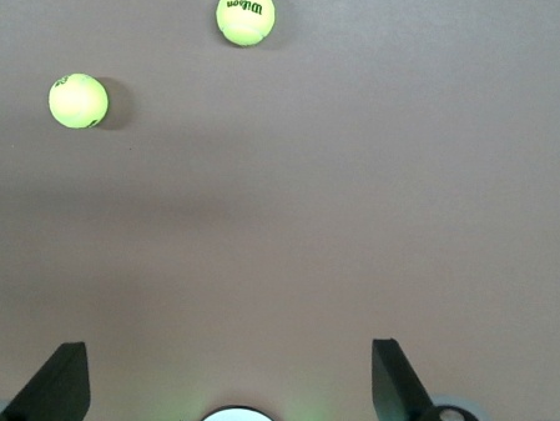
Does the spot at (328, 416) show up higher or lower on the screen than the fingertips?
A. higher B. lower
B
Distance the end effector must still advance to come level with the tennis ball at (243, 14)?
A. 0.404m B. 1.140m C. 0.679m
A
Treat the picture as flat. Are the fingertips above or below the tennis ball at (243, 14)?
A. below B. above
A
